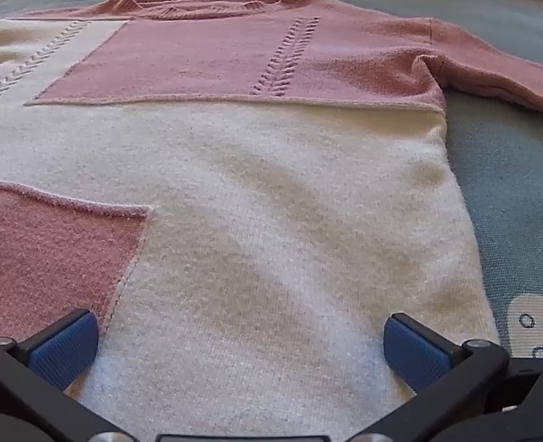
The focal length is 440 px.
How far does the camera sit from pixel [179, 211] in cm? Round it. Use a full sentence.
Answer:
Pixel [179, 211] sits 19 centimetres from the camera.
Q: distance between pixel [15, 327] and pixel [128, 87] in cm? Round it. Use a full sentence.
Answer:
The 3D distance between pixel [15, 327] and pixel [128, 87] comes to 20 centimetres.
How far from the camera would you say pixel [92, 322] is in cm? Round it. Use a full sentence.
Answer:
The camera's distance to pixel [92, 322] comes out to 13 centimetres.
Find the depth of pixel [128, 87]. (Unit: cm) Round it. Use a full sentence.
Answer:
By my estimate, pixel [128, 87] is 29 centimetres from the camera.
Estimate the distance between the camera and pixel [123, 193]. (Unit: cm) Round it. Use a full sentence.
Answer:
The distance from the camera to pixel [123, 193] is 20 centimetres.
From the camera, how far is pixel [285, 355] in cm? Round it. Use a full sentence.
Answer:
The camera sees pixel [285, 355] at a depth of 14 centimetres.
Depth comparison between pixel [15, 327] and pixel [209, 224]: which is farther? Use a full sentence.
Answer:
Between pixel [15, 327] and pixel [209, 224], the more distant from the lens is pixel [209, 224].
